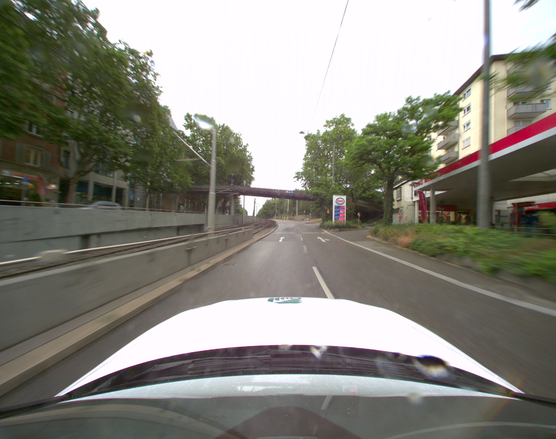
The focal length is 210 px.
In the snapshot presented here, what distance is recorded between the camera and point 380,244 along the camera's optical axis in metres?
12.8

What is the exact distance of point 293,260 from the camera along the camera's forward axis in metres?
7.77

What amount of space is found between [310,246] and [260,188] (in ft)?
89.9

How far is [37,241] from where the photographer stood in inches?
371

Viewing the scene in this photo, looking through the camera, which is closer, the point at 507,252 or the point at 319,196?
the point at 507,252

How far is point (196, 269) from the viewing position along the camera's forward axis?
231 inches

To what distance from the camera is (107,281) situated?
3460 mm

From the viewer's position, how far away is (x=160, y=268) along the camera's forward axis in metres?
4.80

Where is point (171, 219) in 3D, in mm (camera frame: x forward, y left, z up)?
(19561, 10368, -132)

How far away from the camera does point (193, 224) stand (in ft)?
78.7

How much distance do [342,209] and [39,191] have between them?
35.9 m

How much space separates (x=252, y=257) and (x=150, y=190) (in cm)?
3450

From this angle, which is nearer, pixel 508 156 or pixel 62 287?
pixel 62 287

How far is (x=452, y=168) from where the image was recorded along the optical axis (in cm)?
1601

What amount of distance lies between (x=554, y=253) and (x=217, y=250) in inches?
362

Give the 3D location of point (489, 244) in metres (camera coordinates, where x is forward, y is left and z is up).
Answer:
(5.97, -5.97, -0.76)

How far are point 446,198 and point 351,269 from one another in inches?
1209

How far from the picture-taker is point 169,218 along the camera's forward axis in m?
19.2

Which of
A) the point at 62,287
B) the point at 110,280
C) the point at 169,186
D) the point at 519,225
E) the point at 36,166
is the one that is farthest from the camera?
the point at 169,186

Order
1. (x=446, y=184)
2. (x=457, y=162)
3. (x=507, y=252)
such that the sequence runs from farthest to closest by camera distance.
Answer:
(x=446, y=184)
(x=457, y=162)
(x=507, y=252)

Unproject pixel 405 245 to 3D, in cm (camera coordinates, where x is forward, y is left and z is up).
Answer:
(1092, -649, -142)

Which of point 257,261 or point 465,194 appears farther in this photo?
point 465,194

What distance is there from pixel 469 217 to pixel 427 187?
510 inches
